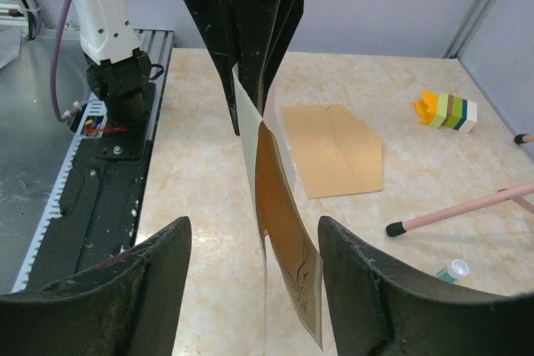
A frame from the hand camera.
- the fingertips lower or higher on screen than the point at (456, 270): higher
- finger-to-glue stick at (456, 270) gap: 33.3 cm
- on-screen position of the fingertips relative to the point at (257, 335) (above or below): above
